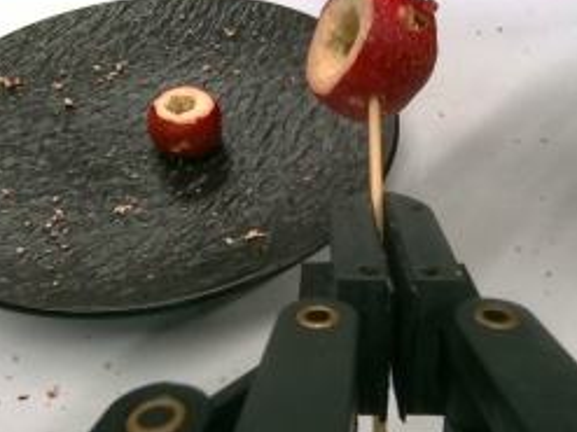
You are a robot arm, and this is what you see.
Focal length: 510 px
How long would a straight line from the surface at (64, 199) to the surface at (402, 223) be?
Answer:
about 155mm
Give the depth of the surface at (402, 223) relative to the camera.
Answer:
about 92mm
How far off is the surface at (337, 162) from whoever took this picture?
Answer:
about 206mm
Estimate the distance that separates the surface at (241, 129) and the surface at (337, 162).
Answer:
about 52mm
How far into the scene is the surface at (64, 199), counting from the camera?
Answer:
about 203mm
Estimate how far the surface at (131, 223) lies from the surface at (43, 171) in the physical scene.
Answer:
about 50mm
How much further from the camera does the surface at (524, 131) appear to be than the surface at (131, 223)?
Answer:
about 48mm
